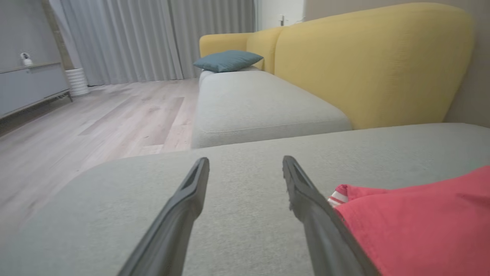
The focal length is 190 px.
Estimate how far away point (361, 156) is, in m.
0.338
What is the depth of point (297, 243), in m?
0.202
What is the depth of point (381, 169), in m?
0.301
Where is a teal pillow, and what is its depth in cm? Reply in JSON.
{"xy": [230, 60], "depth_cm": 156.4}
